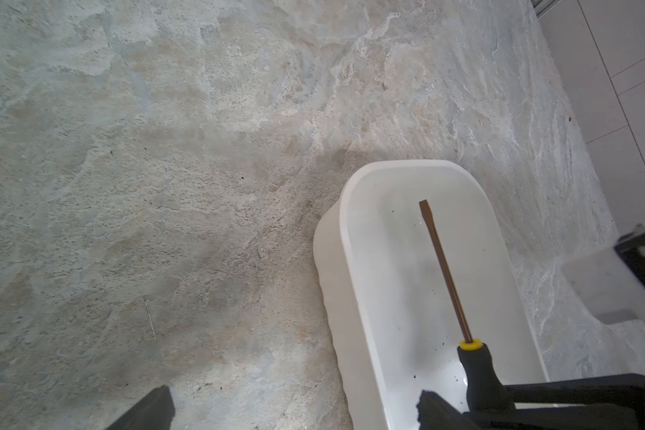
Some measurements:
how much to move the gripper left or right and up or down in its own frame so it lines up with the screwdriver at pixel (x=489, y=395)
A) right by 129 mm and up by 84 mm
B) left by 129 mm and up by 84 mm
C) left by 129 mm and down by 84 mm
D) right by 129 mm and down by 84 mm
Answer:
D) right by 129 mm and down by 84 mm
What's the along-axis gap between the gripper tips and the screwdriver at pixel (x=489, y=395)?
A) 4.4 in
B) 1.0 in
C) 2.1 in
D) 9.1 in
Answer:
C) 2.1 in
